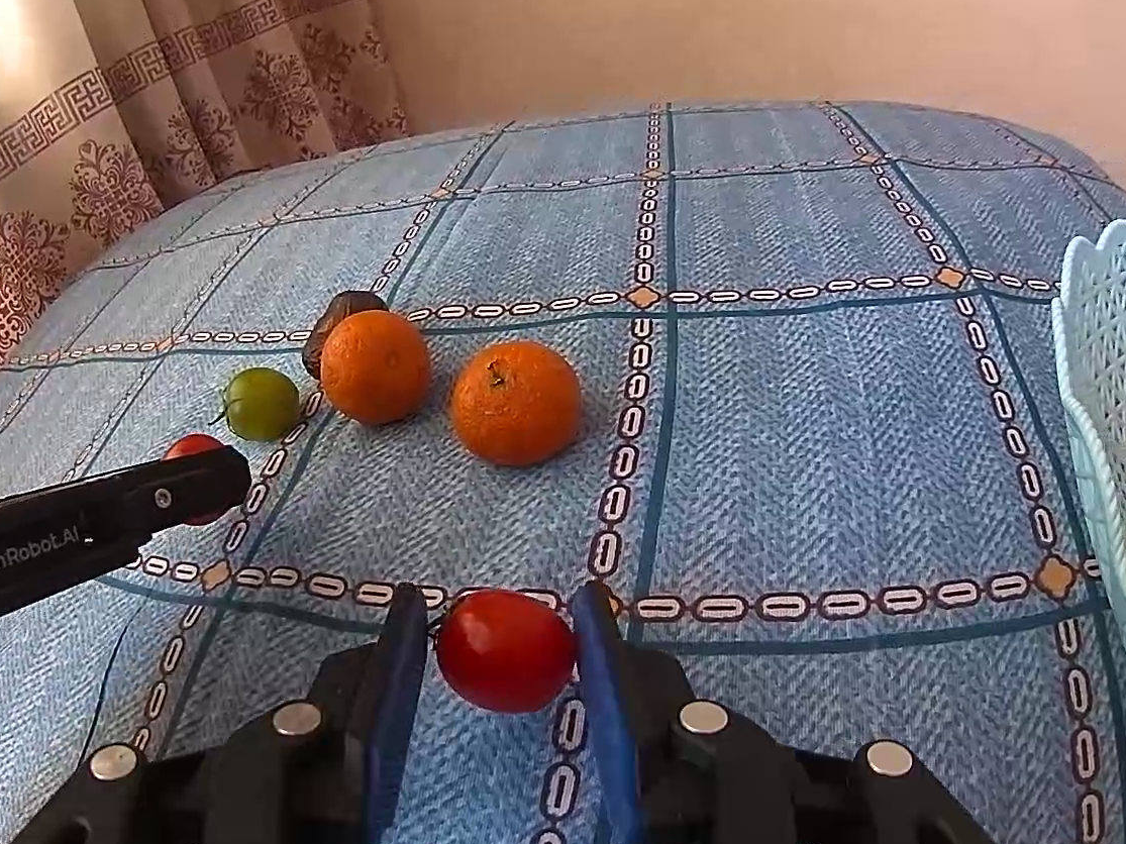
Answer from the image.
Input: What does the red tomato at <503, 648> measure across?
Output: 2.7 centimeters.
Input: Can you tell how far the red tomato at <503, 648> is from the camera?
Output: 11.3 centimeters.
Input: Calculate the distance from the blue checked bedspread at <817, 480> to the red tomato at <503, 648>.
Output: 10.3 centimeters.
